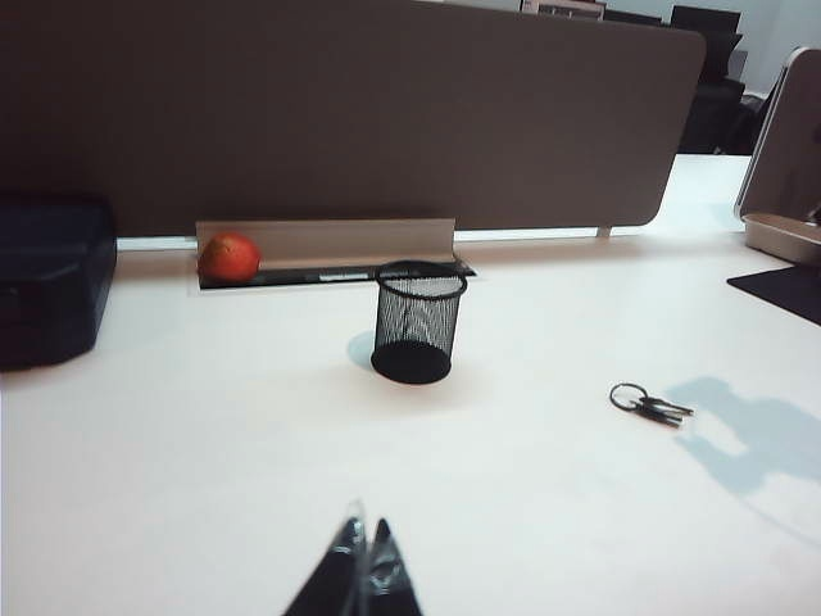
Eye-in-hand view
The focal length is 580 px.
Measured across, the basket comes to 7.9cm.
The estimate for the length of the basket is 12.4cm.
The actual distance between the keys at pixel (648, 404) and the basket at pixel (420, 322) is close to 23.9cm.
